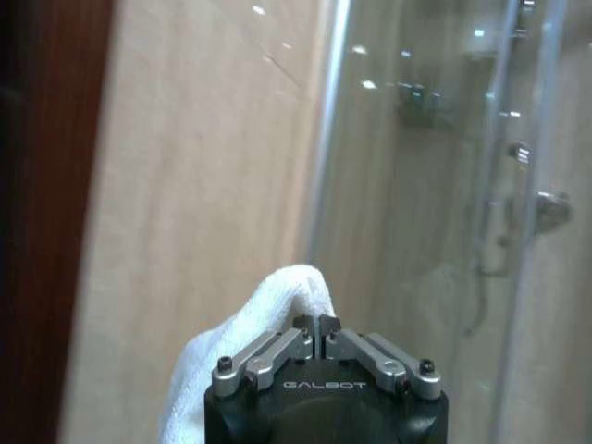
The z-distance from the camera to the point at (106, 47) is 36.4 cm.
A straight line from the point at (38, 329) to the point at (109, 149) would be 17.9 cm long.
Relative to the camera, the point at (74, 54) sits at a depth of 34.2 cm.
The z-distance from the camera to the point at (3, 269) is 32.8 cm.
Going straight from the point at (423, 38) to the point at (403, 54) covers 5.0 cm.
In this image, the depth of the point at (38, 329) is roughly 35.1 cm.
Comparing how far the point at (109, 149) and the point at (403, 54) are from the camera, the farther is the point at (403, 54).
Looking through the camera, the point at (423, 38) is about 72.4 cm away.
